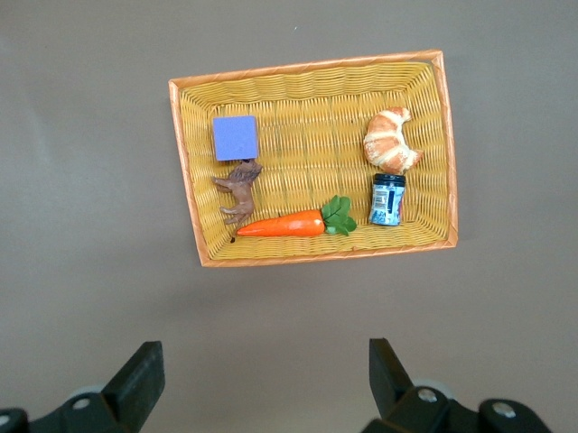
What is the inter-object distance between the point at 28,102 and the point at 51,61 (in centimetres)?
7.7

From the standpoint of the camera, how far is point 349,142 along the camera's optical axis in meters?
0.560

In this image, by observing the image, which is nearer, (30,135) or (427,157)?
(427,157)

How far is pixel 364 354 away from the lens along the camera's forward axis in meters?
0.604

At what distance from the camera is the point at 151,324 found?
2.005 ft

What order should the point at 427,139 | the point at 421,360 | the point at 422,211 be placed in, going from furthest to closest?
the point at 421,360, the point at 422,211, the point at 427,139

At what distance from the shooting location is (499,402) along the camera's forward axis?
0.098m

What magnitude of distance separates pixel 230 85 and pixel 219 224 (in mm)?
214

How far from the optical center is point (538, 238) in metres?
0.569

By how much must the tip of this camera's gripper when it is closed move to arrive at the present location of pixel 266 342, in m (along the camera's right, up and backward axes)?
(-0.031, -0.157, -0.443)

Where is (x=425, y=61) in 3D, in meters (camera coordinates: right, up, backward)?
(0.190, 0.221, -0.490)

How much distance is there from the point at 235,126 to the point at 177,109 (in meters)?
0.086

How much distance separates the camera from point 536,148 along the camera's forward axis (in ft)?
1.805

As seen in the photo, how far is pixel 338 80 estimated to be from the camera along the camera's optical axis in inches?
20.21

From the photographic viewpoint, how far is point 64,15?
551 mm

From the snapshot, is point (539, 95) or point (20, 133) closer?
point (539, 95)

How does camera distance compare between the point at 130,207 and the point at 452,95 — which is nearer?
the point at 452,95

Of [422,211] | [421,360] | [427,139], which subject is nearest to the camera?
[427,139]

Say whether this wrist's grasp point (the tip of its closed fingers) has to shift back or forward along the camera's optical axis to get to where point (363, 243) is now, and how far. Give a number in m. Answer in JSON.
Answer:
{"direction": "forward", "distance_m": 0.380}

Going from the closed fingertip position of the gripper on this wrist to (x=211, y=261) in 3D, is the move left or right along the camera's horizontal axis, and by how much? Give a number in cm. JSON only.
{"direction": "left", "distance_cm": 11.0}

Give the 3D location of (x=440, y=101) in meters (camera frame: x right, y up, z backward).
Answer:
(0.213, 0.166, -0.496)

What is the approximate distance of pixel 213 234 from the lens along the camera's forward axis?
21.68 inches

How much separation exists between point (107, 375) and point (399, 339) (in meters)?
0.525

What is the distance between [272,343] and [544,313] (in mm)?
465

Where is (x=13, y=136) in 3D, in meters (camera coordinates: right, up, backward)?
(-0.465, 0.136, -0.579)

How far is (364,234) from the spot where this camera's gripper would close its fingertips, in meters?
0.417

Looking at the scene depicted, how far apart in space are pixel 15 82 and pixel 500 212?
821 millimetres
